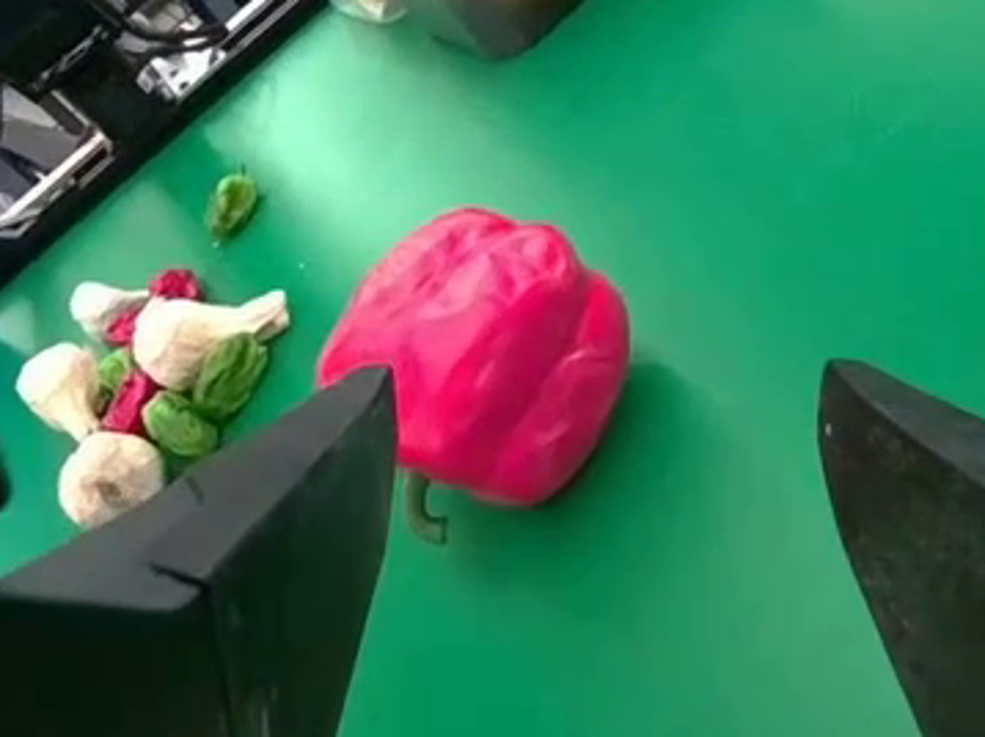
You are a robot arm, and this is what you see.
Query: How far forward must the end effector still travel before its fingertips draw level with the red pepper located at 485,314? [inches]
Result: Roughly 4.8 in ahead of the tips.
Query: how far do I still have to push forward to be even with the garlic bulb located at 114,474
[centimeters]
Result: Approx. 21.4 cm.
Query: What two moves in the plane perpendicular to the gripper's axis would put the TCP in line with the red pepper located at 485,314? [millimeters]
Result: The in-plane displacement from the gripper axis to the red pepper located at 485,314 amounts to 19 mm to the left and 42 mm down.
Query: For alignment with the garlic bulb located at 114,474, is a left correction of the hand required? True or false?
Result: true
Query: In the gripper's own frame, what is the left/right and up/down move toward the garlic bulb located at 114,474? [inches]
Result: It's 6.9 in to the left and 6.1 in down in the gripper's frame.
